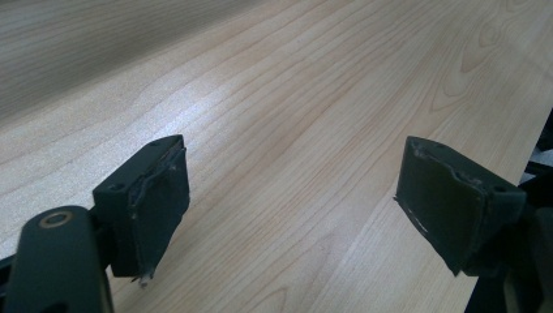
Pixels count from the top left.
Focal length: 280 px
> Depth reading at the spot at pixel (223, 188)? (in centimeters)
It's 14.9 centimeters away.
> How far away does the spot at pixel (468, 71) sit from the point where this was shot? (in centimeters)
Roughly 26.7 centimeters from the viewpoint.
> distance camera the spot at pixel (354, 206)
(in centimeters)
Its depth is about 17.4 centimeters.
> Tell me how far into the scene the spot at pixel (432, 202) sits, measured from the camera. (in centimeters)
It's about 8.6 centimeters away.
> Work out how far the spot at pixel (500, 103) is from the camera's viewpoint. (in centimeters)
Somewhere near 27.0 centimeters.
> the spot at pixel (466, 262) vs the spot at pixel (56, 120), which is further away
It's the spot at pixel (56, 120).
